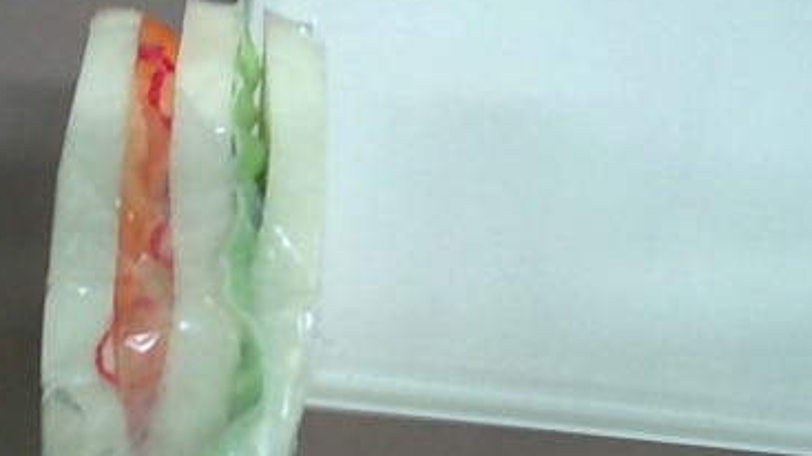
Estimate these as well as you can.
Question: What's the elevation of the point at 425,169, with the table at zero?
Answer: 0 mm

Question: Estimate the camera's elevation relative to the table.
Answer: 330 mm

